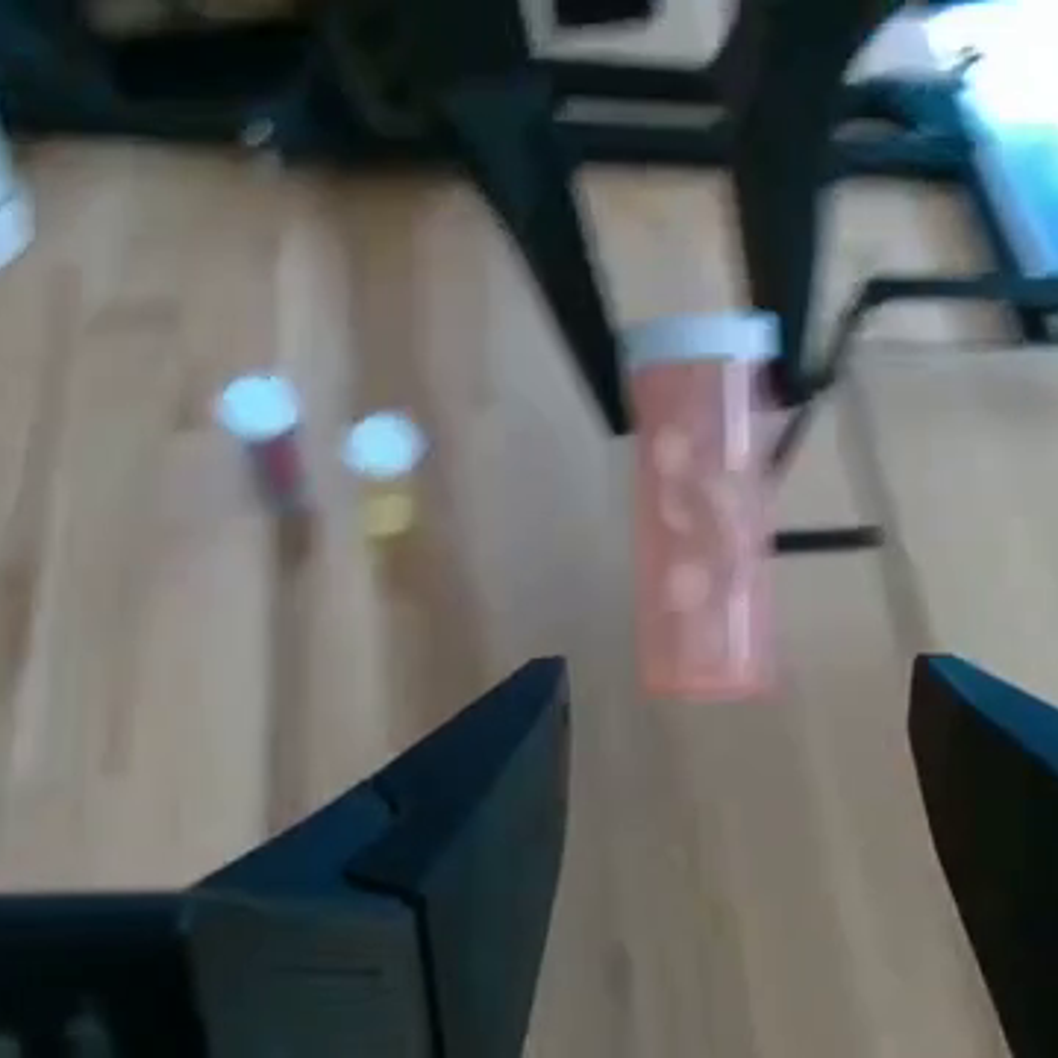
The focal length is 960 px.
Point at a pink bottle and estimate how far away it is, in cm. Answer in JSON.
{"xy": [695, 354], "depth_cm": 12.9}
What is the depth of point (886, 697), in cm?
43.4
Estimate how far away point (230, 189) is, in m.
0.492
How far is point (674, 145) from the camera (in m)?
0.562
